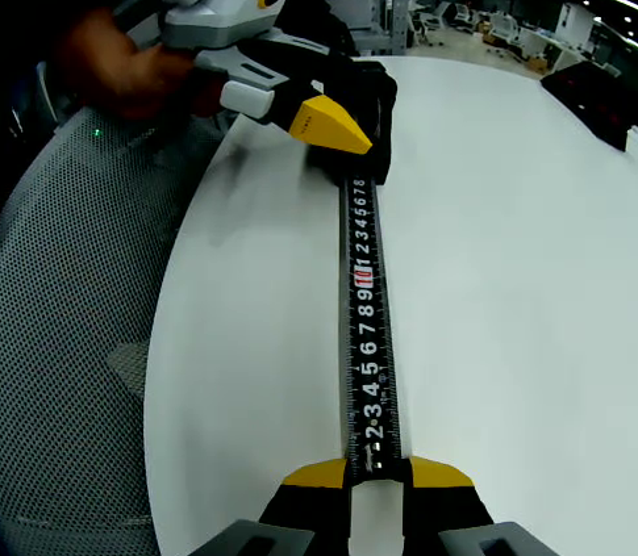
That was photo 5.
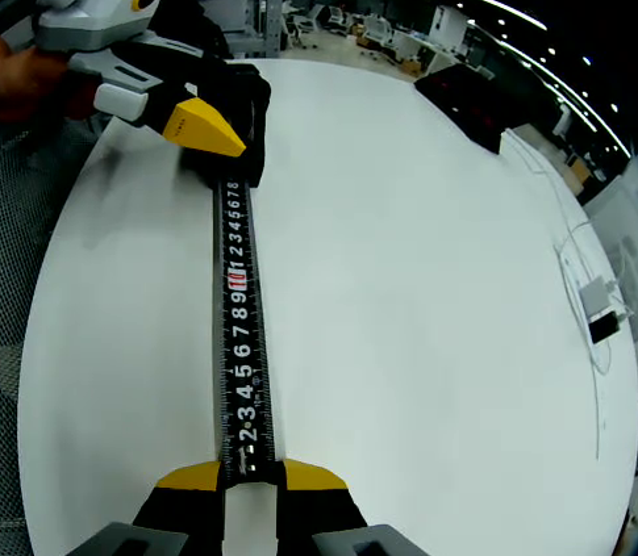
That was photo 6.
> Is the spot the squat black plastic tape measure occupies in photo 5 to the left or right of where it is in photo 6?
right
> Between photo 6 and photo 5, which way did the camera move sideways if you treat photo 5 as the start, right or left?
right
